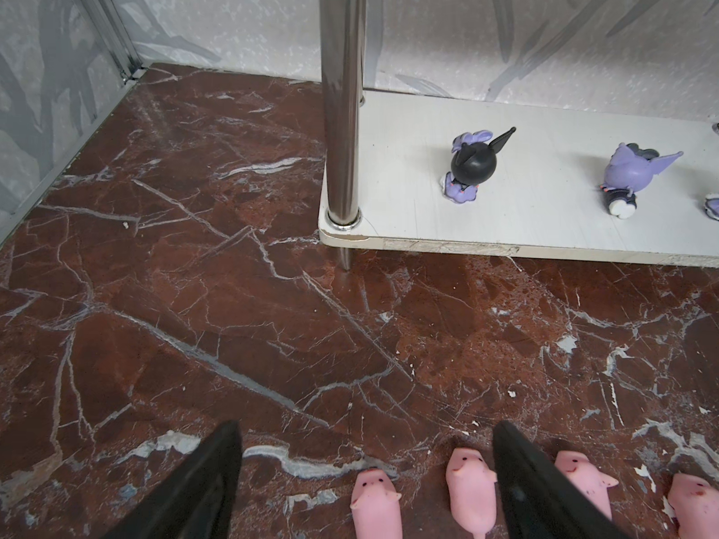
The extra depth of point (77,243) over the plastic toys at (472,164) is 6.9 cm.
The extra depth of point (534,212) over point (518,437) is 18.9 cm.
